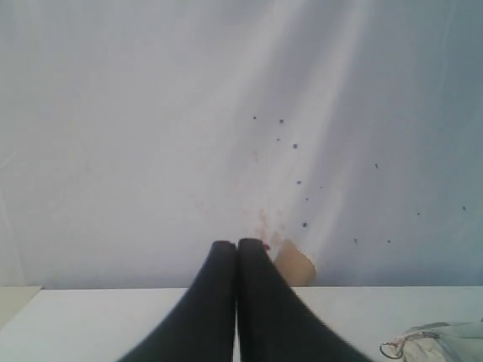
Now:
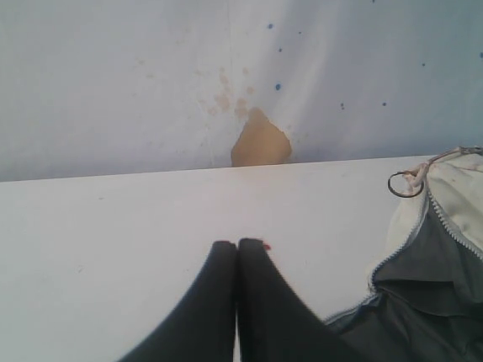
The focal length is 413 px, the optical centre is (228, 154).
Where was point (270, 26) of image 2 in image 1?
[299, 183]
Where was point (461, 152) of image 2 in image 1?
[423, 335]
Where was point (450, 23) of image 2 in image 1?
[438, 185]
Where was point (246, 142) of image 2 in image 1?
[279, 264]
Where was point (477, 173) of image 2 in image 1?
[431, 354]
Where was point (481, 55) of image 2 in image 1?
[466, 208]
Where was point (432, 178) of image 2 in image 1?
[406, 352]
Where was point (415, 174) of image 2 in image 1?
[396, 345]
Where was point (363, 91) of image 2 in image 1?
[373, 230]
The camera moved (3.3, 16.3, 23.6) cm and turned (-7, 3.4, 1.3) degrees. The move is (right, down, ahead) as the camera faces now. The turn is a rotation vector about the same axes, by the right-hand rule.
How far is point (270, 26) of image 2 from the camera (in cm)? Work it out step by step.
In image 1: (299, 183)
Lens distortion: small
Corrected for the turn = (299, 183) rotated by (7, -3.4, -1.3) degrees = (274, 131)
Shift in y = 131 - 26 = 105 px
Pixels from centre = 131 - 154 = -23 px
Depth = (focal length * move down - pixels from centre * move ahead) / shift = (413 * 16.3 - (-23) * 23.6) / 105 = (6731.9 - (-542.8)) / 105 = 7274.7 / 105 = 69.3 cm
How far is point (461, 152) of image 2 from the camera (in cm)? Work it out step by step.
In image 1: (423, 335)
Lens distortion: small
Corrected for the turn = (423, 335) rotated by (7, -3.4, -1.3) degrees = (389, 270)
Shift in y = 270 - 152 = 118 px
Pixels from centre = 270 - 154 = 116 px
Depth = (focal length * move down - pixels from centre * move ahead) / shift = (413 * 16.3 - 116 * 23.6) / 118 = (6731.9 - 2737.6) / 118 = 3994.3 / 118 = 33.9 cm
